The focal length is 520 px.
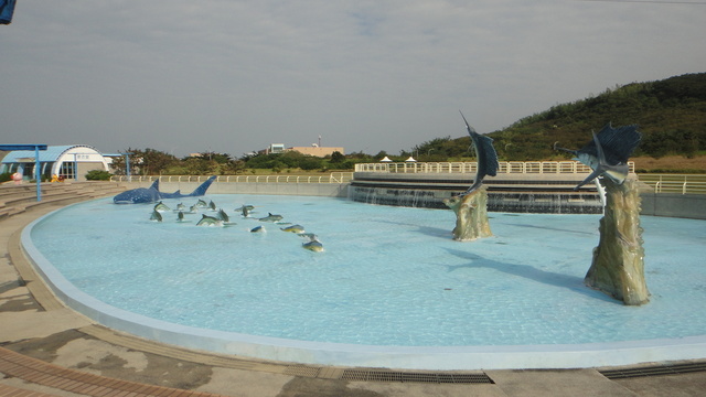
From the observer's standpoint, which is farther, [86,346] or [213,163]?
[213,163]

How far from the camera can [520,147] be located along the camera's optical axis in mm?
67875

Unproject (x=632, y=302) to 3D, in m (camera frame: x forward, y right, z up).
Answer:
(8.72, 4.67, -1.74)

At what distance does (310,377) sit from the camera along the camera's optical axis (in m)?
5.44

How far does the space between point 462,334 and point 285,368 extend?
9.91 feet

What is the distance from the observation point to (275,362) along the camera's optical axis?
233 inches

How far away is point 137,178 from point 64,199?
1601 centimetres

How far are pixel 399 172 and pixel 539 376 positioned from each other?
24881 mm

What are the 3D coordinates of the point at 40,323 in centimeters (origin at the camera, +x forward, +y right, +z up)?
(710, -425, -170)

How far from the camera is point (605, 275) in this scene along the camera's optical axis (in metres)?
9.41

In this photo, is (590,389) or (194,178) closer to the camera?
(590,389)

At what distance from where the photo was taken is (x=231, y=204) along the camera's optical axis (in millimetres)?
30891

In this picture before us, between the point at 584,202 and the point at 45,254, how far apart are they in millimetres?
20670

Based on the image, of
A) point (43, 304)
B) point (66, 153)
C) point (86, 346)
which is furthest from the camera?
point (66, 153)

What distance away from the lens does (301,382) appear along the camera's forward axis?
5301 millimetres

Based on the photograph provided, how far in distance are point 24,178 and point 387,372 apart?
2250 inches

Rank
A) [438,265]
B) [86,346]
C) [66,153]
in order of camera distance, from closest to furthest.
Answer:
[86,346] → [438,265] → [66,153]

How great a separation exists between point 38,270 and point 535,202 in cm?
1977

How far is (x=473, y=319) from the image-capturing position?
27.1 feet

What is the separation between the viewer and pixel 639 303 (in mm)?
8750

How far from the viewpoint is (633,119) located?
7250cm

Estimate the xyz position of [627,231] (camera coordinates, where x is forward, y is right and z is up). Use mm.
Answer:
(8664, 4549, -540)

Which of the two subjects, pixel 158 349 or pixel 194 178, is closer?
pixel 158 349
